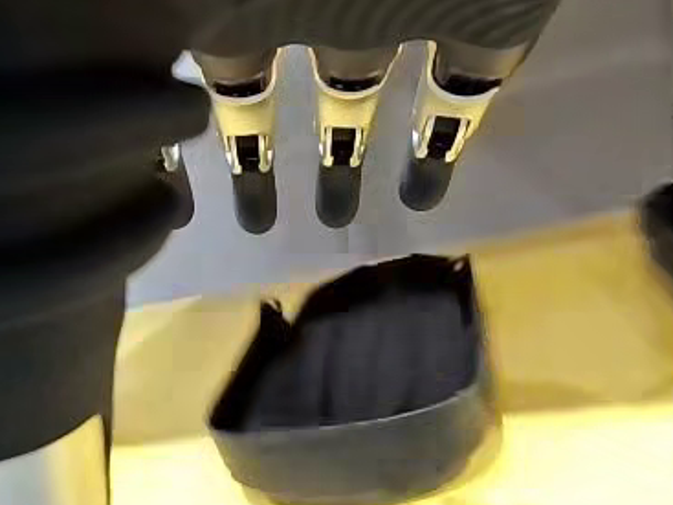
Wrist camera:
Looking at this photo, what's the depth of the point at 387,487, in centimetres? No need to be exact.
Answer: That's 21 cm.
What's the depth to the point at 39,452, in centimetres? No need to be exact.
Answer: Its depth is about 7 cm.
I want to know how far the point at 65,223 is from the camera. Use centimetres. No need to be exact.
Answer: It's about 6 cm away.
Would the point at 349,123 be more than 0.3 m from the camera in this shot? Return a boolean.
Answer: false
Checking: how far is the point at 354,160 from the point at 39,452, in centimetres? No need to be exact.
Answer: About 14 cm, straight-line.
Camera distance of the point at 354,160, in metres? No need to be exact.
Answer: Around 0.19 m.
